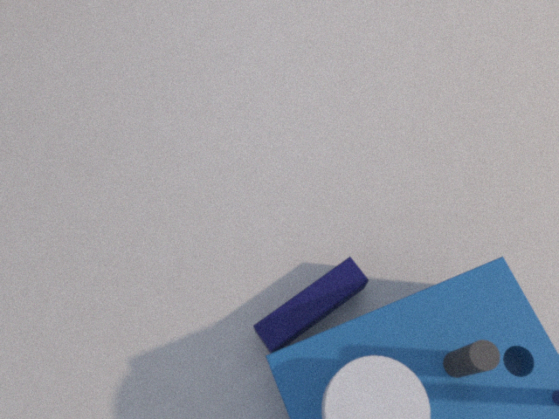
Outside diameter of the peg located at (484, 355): 1.1 cm
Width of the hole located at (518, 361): 1.3 cm
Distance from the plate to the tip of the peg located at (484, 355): 3.7 cm
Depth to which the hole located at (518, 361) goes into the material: 1.4 cm
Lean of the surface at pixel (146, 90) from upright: 90 deg
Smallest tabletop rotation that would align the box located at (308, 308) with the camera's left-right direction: 36 deg
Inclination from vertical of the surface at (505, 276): 90 deg
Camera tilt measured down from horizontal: 70 deg
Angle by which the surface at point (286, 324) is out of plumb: 90 deg
